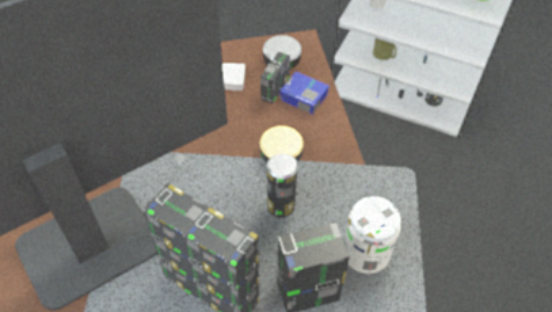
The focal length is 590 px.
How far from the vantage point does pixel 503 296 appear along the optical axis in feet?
6.48

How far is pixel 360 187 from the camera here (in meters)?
1.12

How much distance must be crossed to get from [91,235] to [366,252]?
0.46 metres

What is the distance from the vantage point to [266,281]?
3.291 ft

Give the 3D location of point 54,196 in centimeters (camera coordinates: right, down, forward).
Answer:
(-32.3, 5.9, 85.7)

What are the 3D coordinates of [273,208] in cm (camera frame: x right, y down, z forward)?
(-0.5, 9.5, 105.8)

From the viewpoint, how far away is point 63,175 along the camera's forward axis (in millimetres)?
838

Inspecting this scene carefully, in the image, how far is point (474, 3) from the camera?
2.02 m

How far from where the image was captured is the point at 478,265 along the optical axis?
6.710 ft

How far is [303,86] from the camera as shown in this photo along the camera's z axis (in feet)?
4.10

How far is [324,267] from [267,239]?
0.690ft

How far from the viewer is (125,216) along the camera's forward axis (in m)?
1.07
